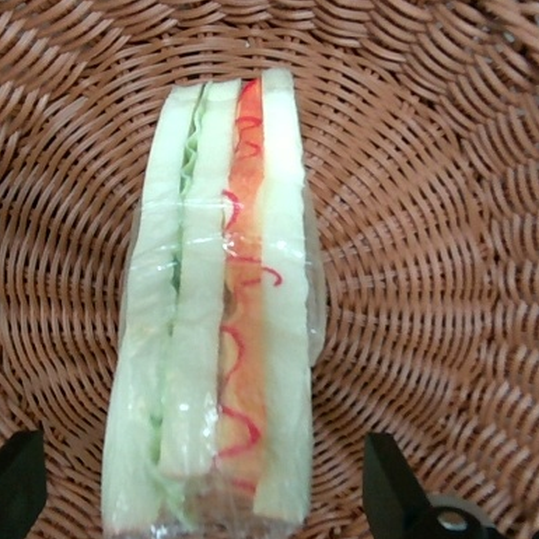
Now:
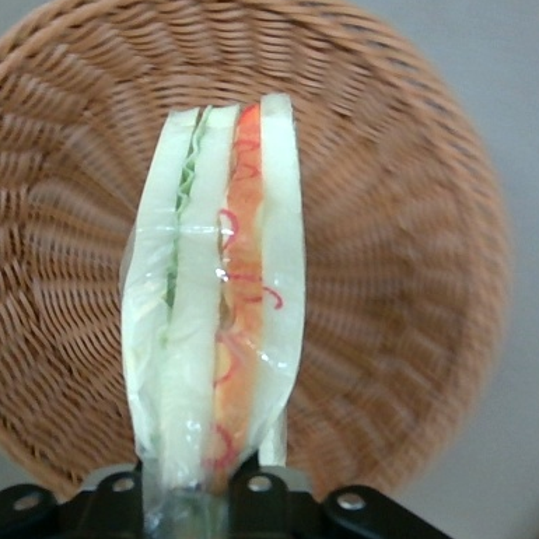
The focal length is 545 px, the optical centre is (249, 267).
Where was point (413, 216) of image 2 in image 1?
[513, 233]
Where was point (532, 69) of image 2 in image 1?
out of view
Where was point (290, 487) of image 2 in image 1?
on the gripper
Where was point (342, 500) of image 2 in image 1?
on the gripper
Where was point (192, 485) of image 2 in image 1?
moved
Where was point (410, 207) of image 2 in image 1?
[509, 223]
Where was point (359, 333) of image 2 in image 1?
[428, 384]
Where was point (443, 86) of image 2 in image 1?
out of view
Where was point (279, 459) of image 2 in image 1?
moved
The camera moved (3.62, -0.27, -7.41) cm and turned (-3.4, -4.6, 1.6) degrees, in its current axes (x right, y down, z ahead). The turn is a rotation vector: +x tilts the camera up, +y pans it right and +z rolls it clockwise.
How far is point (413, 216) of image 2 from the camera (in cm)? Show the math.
Same point in image 1: (513, 233)
Lens distortion: small
With the camera's turn undone = (513, 233) rotated by (3.4, 4.6, -1.6) degrees = (570, 190)
Parallax in x = 570 - 413 = 157 px
Pixels from centre = 570 - 249 = 321 px
Depth = (focal length * move right - pixels from centre * move ahead) / parallax = (545 * 3.62 - 321 * (-7.41)) / 157 = (1972.9 - (-2378.61)) / 157 = 4351.51 / 157 = 27.7 cm
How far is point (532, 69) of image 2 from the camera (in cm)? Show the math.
Same point in image 1: out of view, so can't triangulate
Estimated depth: about 27.6 cm
